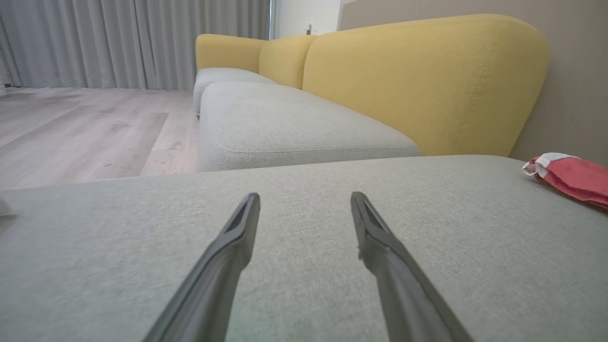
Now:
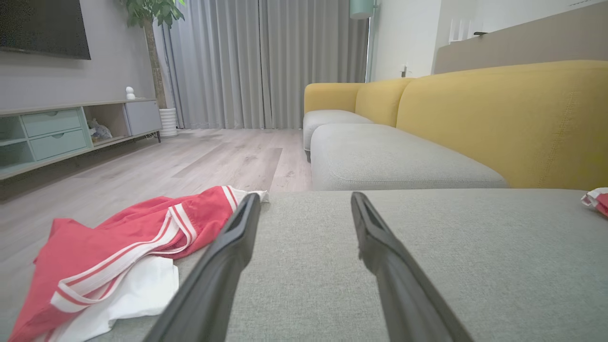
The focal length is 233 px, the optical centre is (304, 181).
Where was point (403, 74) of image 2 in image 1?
[308, 32]
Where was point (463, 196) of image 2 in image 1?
[396, 171]
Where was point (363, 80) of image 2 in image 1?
[266, 37]
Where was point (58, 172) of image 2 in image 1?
out of view
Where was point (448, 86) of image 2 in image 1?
[356, 41]
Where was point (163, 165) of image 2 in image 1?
out of view
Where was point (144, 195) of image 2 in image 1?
out of view
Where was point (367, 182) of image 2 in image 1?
[266, 153]
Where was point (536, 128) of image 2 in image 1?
[449, 87]
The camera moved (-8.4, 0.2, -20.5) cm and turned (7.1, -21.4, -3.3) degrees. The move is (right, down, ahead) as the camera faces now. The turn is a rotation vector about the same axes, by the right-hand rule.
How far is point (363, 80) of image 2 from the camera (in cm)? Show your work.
Match in image 1: (266, 37)
Lens distortion: small
Corrected for the turn = (266, 37) rotated by (-7.1, 21.4, 3.3) degrees = (361, 73)
Parallax in y = 73 − 80 = -7 px, too small to triangulate
Estimated depth ≈ 348.7 cm
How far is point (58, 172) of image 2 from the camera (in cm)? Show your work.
Match in image 1: out of view, so can't triangulate
Estimated depth ≈ 170.0 cm
